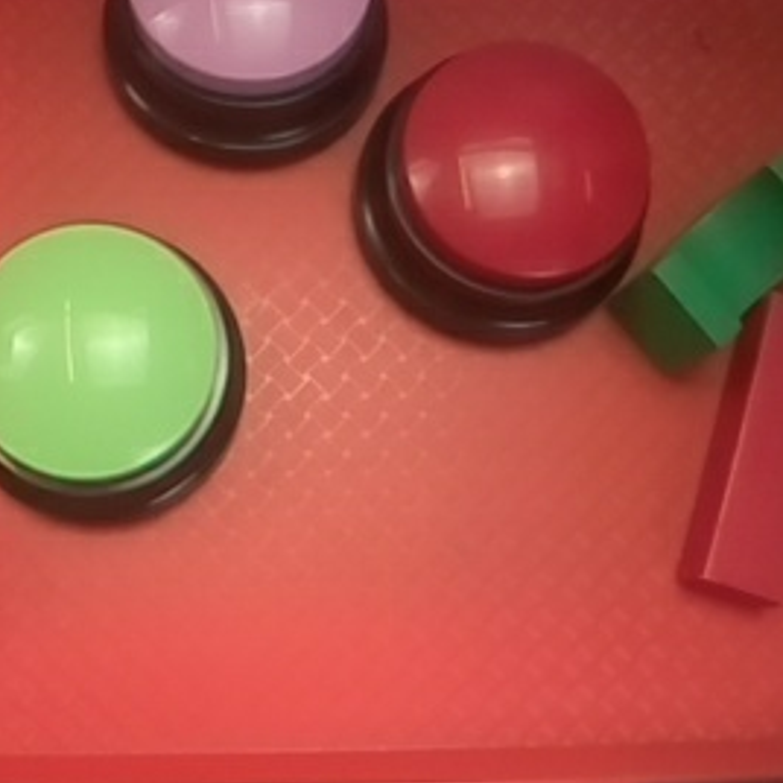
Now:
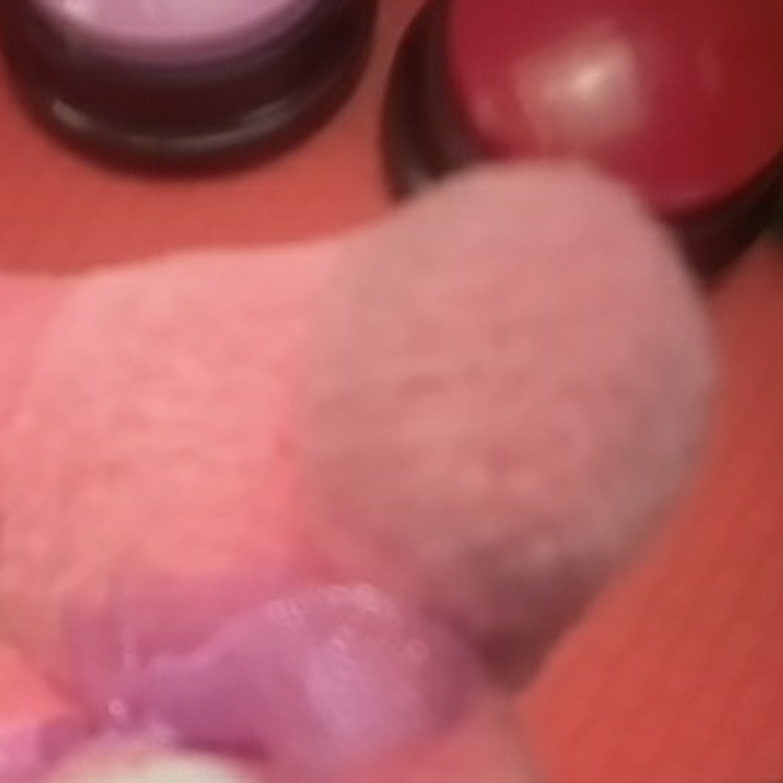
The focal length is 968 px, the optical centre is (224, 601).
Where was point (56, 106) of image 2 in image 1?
[129, 89]
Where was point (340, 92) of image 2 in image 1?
[335, 131]
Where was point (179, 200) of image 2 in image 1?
[205, 179]
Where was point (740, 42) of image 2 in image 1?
[609, 172]
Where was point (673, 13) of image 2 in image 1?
[567, 141]
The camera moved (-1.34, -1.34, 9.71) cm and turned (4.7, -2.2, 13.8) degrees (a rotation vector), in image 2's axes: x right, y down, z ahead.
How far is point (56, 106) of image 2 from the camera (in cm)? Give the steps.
Match in image 1: (129, 89)
Lens distortion: too large to triangulate
Depth ~ 22.2 cm
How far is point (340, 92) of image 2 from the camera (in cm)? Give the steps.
Match in image 1: (335, 131)
Lens distortion: too large to triangulate
Depth ~ 22.2 cm
